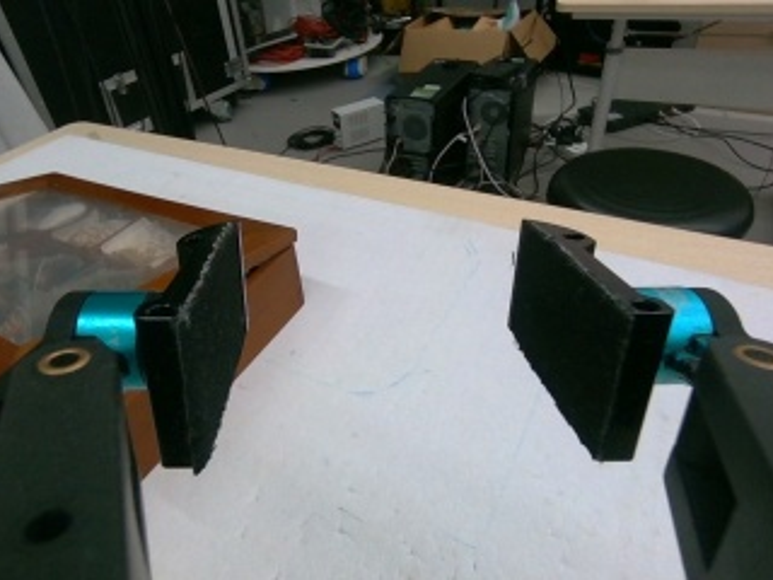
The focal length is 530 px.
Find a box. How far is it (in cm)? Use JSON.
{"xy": [460, 35], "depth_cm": 235.1}
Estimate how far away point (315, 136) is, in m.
2.249
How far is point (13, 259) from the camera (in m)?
0.367
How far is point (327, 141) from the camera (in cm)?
222.7
